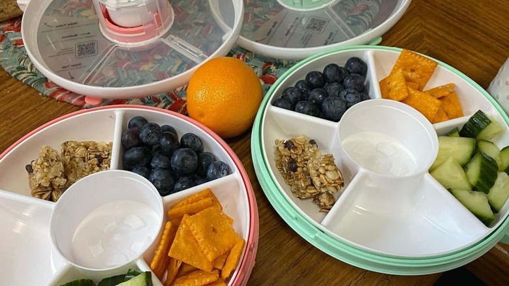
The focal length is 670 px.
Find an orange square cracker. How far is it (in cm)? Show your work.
Position in the image: (188, 248)
Opposite edges: (178, 228), (209, 271)
Size in pixels = sqrt((209 - 178)^2 + (271 - 228)^2) = 53 px
Real size ≈ 4.0 cm
Distance from the camera = focal length * real size / size in pixels = 670 * 4.0 / 53 = 50.6 cm
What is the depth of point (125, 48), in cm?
66.1
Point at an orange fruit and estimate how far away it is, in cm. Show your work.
Position in the image: (224, 96)
Opposite edges: (216, 57), (232, 136)
Size in pixels = sqrt((232 - 216)^2 + (136 - 57)^2) = 81 px
Real size ≈ 7.0 cm
Distance from the camera = focal length * real size / size in pixels = 670 * 7.0 / 81 = 57.9 cm
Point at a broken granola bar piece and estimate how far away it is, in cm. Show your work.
Position in the image: (308, 171)
Opposite edges: (280, 140), (335, 202)
Size in pixels = sqrt((335 - 280)^2 + (202 - 140)^2) = 83 px
Real size ≈ 7.0 cm
Distance from the camera = focal length * real size / size in pixels = 670 * 7.0 / 83 = 56.5 cm
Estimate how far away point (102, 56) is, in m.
0.654
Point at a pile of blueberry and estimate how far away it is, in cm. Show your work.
Position in the image: (168, 157)
Opposite edges: (122, 137), (222, 176)
Size in pixels = sqrt((222 - 122)^2 + (176 - 137)^2) = 107 px
Real size ≈ 9.1 cm
Distance from the camera = focal length * real size / size in pixels = 670 * 9.1 / 107 = 57.0 cm
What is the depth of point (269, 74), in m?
0.654
